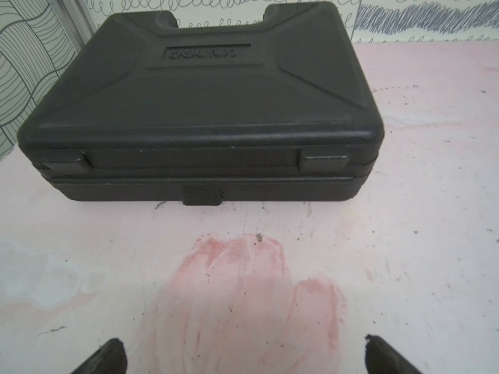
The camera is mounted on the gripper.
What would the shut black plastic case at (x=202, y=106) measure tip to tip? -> 218 mm.
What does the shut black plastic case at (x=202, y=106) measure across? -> 145 mm.
